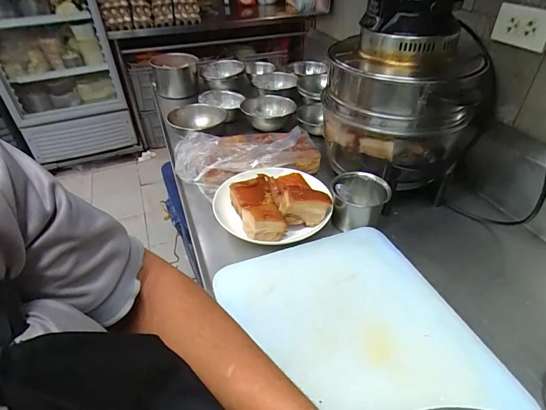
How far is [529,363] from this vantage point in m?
0.520

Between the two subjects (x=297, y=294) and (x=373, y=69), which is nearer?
(x=297, y=294)

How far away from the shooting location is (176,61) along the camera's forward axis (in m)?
1.211

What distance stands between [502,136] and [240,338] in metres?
0.730

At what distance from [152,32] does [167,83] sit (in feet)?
2.639

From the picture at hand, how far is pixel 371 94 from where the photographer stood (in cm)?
71.6

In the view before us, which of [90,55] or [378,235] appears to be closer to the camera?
[378,235]

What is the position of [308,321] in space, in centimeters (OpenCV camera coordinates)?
(5.5, 17.9, 53.7)

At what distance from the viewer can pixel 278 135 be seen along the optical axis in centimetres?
92.1

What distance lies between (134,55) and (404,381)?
195.7 centimetres

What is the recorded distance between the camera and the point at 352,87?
0.752m

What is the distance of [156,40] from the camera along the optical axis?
5.899 ft

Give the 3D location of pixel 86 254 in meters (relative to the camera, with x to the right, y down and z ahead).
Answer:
(-0.141, 0.037, 0.264)

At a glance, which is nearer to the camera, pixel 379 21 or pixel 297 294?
pixel 297 294

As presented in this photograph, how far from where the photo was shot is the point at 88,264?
267 mm

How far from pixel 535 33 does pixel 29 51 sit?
78.96 inches

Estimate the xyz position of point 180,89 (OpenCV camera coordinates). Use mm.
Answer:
(-326, -408, 1232)

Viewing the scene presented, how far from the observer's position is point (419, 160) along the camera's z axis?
2.493 feet

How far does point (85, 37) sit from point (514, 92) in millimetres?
1848

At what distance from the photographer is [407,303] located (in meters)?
0.559

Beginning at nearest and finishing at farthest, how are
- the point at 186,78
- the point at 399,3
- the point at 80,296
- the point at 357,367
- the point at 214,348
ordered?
the point at 80,296 → the point at 214,348 → the point at 357,367 → the point at 399,3 → the point at 186,78

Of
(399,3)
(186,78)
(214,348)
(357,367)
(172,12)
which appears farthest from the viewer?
(172,12)

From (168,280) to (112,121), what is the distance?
1.937 m
